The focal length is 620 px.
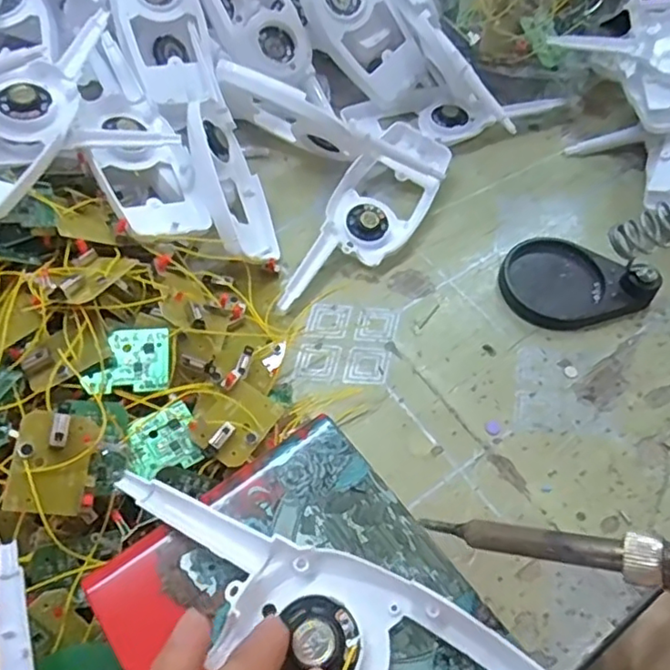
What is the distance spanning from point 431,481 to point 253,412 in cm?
10.3

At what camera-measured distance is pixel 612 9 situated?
0.457m

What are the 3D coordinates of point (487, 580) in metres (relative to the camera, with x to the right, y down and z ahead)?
(0.075, 0.120, 0.302)

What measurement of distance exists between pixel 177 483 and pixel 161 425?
0.106 ft

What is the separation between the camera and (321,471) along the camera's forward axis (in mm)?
234

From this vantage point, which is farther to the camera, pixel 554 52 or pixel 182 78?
pixel 554 52

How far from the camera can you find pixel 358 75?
0.459 m

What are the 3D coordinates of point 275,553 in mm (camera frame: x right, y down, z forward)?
(-20, 74, 209)

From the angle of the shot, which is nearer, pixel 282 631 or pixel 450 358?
pixel 282 631

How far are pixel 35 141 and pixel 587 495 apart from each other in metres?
0.359

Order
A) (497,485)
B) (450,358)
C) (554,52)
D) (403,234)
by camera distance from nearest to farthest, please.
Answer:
1. (497,485)
2. (450,358)
3. (403,234)
4. (554,52)

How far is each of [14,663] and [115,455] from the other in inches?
3.54

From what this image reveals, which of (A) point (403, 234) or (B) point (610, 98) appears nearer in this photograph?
(A) point (403, 234)

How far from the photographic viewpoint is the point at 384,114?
0.478 m

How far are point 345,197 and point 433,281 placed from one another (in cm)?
8.5

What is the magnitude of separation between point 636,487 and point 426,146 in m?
0.262

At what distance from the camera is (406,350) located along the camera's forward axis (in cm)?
37.4

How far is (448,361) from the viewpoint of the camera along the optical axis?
37.0cm

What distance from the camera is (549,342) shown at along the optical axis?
0.378 metres

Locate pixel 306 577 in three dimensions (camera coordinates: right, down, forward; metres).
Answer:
(-0.010, 0.082, 0.209)

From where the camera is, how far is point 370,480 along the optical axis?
0.233 m

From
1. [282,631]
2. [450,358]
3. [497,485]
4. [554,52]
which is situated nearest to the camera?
[282,631]

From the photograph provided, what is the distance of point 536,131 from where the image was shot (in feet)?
1.597
